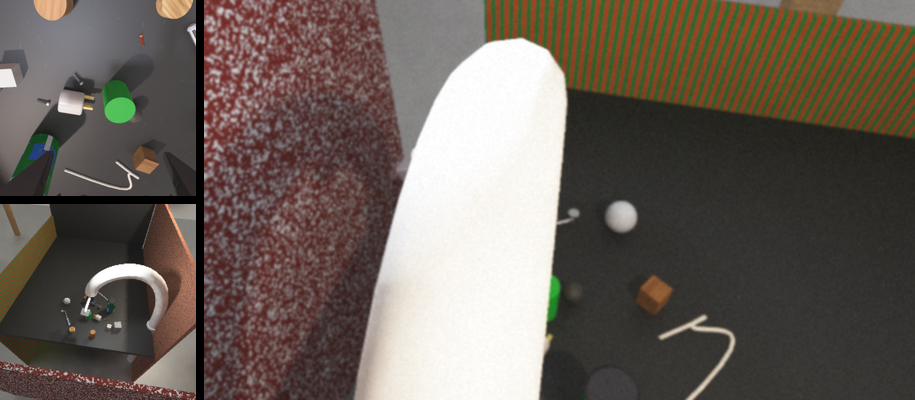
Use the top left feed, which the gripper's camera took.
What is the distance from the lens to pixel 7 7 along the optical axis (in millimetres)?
239

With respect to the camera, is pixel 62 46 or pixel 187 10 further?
pixel 62 46

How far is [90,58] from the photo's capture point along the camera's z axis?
278mm

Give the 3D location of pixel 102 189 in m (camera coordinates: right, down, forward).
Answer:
(0.012, 0.252, 0.457)

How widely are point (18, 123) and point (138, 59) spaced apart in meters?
0.266

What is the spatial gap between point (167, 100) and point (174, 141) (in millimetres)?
116

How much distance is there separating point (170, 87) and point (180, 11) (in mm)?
130

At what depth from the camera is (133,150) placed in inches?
15.19

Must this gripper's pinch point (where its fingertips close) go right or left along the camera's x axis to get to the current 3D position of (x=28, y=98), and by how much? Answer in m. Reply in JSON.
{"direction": "left", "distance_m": 0.140}

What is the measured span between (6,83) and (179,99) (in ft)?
1.013

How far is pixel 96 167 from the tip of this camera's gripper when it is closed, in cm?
29.2

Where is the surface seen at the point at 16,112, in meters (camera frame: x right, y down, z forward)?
(-0.160, 0.028, 0.327)

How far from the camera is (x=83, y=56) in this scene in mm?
277

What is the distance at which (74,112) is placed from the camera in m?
0.284

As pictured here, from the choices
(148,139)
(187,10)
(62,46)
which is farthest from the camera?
(148,139)

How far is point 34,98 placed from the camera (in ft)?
1.027

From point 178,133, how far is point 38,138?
0.298 metres

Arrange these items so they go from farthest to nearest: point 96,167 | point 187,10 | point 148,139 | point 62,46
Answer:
point 96,167 > point 148,139 > point 62,46 > point 187,10

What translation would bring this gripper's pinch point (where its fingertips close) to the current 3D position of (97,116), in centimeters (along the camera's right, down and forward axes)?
(-1.0, -1.1, 19.0)

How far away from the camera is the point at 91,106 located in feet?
0.965

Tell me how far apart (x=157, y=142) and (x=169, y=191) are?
19.9cm

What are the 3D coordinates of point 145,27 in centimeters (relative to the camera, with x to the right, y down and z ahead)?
(7.4, -10.8, 25.7)

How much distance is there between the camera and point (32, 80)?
295 mm

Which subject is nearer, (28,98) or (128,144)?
(28,98)

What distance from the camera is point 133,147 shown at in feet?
1.253

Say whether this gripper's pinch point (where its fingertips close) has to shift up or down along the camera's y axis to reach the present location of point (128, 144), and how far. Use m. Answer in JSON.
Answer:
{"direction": "down", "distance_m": 0.057}

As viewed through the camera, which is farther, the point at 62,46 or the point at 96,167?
the point at 96,167
